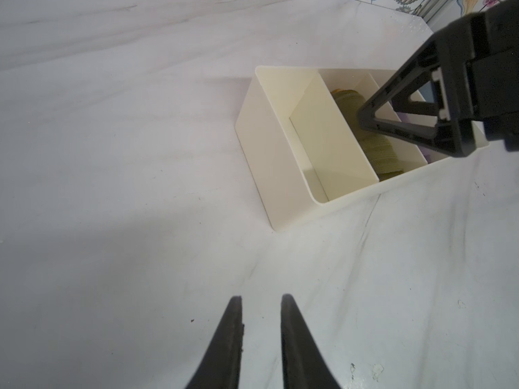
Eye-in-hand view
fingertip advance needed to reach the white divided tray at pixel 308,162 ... 168 millimetres
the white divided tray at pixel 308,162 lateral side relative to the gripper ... Right
